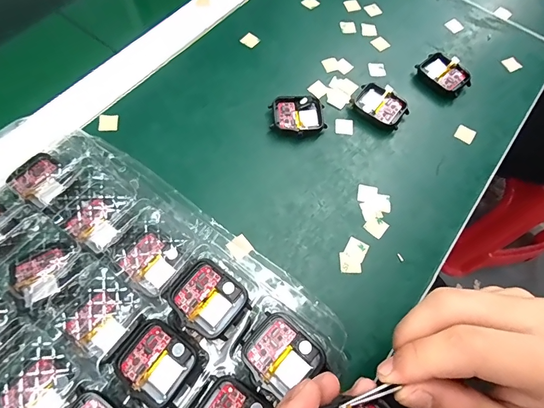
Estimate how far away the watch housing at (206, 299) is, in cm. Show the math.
Edge pixels: (179, 276), (234, 322)
True span: about 4.5 cm
Span in pixels = sqrt((234 - 179)^2 + (322 - 276)^2) = 72 px
Focal length: about 350 px
Depth = focal length * true span / span in pixels = 350 * 4.5 / 72 = 21.9 cm
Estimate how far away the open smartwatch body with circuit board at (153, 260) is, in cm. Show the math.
Edge pixels: (122, 237), (172, 278)
True span: about 4.4 cm
Span in pixels = sqrt((172 - 122)^2 + (278 - 237)^2) = 65 px
Depth = focal length * true span / span in pixels = 350 * 4.4 / 65 = 23.7 cm
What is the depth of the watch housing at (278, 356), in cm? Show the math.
Edge pixels: (263, 321), (316, 375)
True span: about 4.5 cm
Span in pixels = sqrt((316 - 263)^2 + (375 - 321)^2) = 76 px
Depth = focal length * true span / span in pixels = 350 * 4.5 / 76 = 20.7 cm
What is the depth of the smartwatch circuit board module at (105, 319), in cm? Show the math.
Edge pixels: (127, 289), (78, 344)
True span: about 4.6 cm
Span in pixels = sqrt((127 - 78)^2 + (344 - 289)^2) = 74 px
Depth = focal length * true span / span in pixels = 350 * 4.6 / 74 = 21.8 cm
